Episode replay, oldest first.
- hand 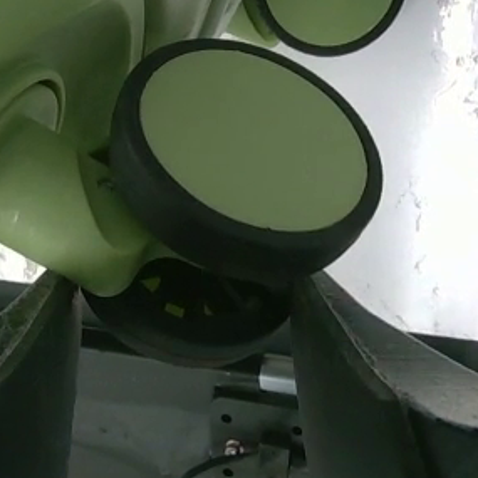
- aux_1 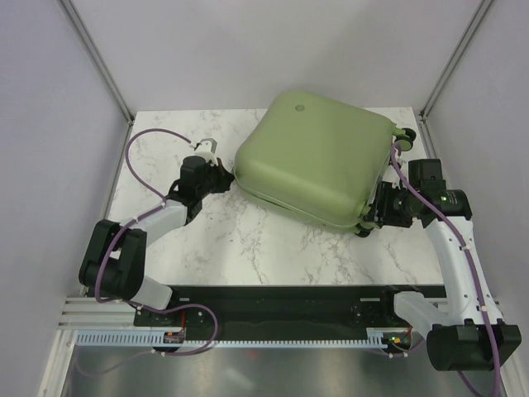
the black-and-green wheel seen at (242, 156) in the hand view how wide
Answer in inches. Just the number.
2.1
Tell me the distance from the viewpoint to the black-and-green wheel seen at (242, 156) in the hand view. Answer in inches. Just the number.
4.8
